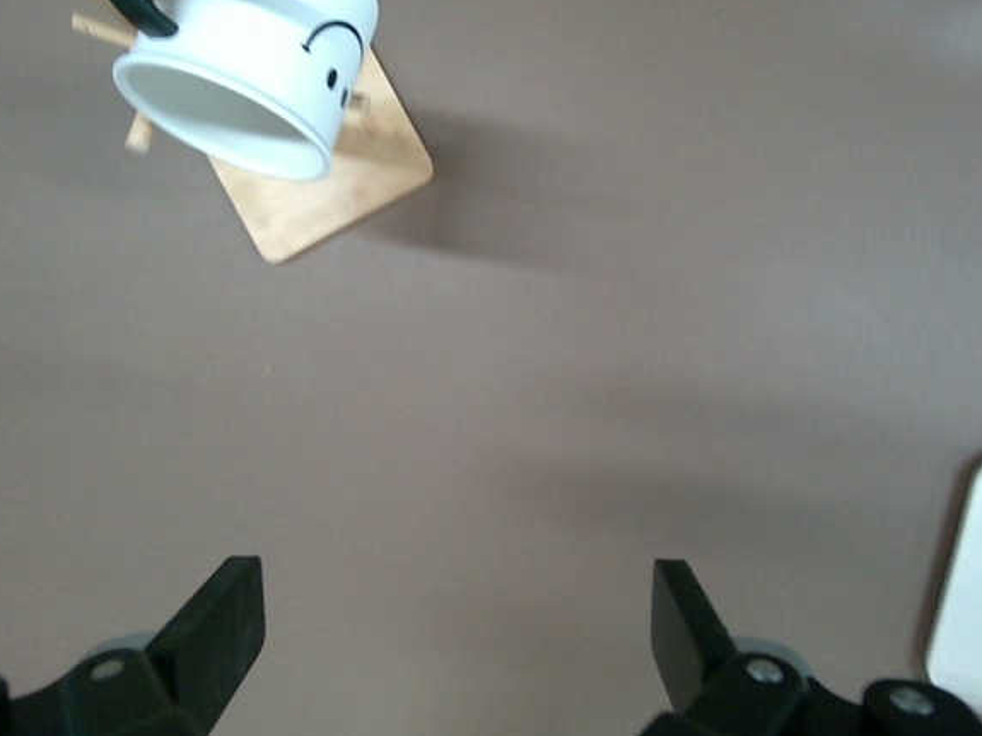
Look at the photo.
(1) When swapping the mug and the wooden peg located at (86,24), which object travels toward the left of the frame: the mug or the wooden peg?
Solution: the mug
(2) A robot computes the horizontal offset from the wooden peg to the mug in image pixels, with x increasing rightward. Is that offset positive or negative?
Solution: positive
